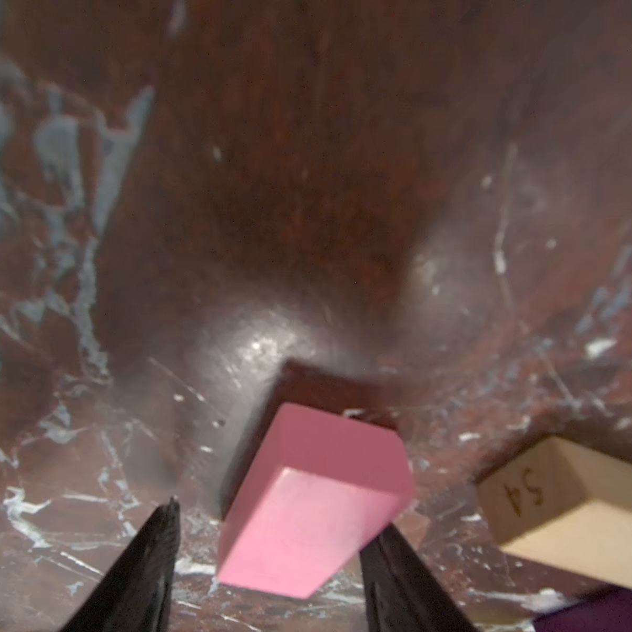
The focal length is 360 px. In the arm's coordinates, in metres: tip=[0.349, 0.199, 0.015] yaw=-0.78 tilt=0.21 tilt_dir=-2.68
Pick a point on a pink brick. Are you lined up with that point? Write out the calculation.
Pink brick: pixel (318, 492)
Going straight down, the gripper lands at: (273, 484)
Error right in the image ≈ 0.010 m
Error up in the image ≈ 0.030 m (as if seen from straight overhead; perspective puts the point's pixel below the landing spot)
Image right, in the arm's axes = (cos(yaw), sin(yaw)) = (cos(-0.78), sin(-0.78)) = (0.711, -0.703)
Image up, in the arm's axes = (-sin(yaw), cos(yaw)) = (0.703, 0.711)
Move = error right × image right + error up × image up = 0.010 × (0.711, -0.703) + 0.030 × (0.703, 0.711) = (0.028, 0.014) m
Target = tip + move = (0.349, 0.199) + (0.028, 0.014) = (0.377, 0.213) m
Length of the move = √(0.028² + 0.014²) = 0.031 m
Lined up (within 0.02 m)? 0.031 ≥ 0.02, so no
